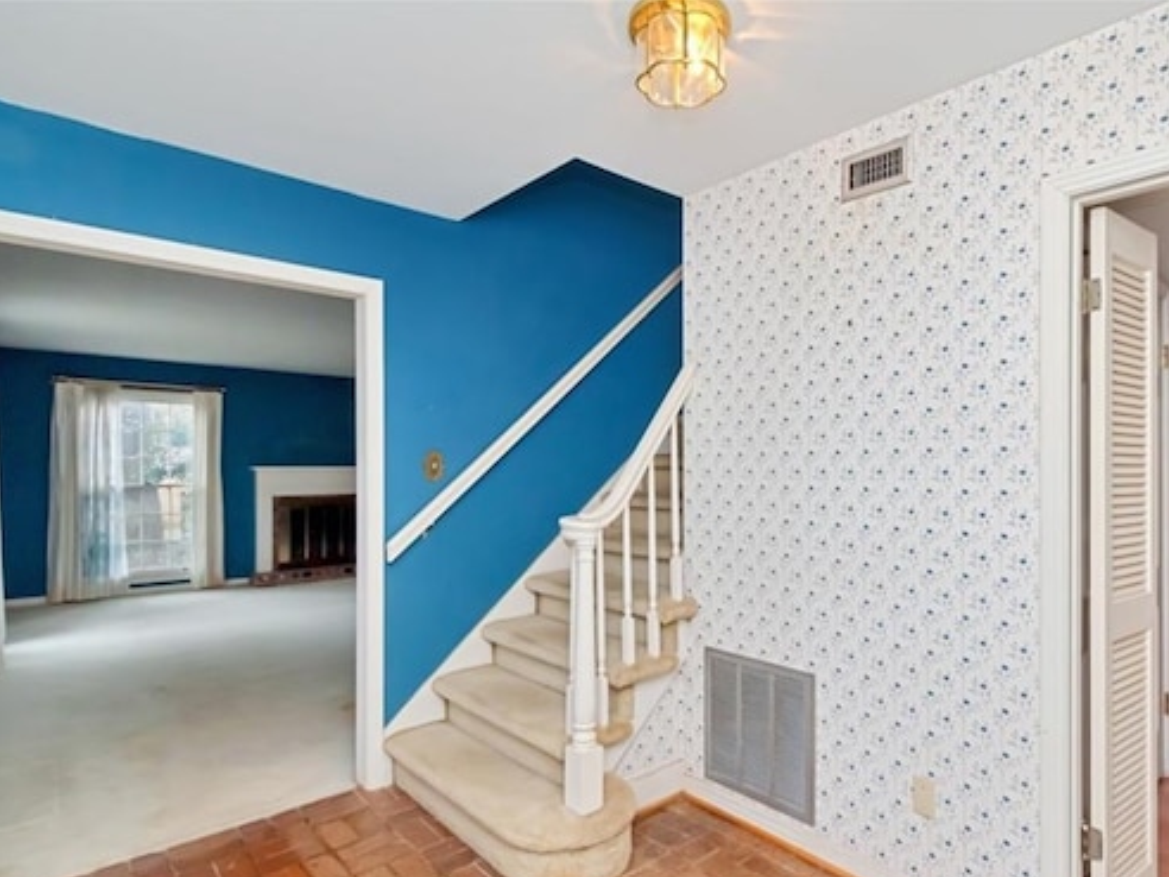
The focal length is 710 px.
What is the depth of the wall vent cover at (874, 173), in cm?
222.5
